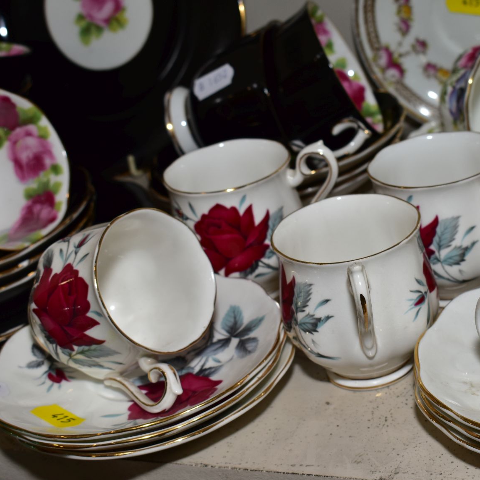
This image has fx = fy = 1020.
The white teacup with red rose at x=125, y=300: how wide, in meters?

0.083 m

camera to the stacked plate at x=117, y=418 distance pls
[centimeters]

43.0 cm

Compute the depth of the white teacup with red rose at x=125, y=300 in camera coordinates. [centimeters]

48.0 cm

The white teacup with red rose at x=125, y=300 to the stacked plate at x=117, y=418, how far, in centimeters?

6.8 cm

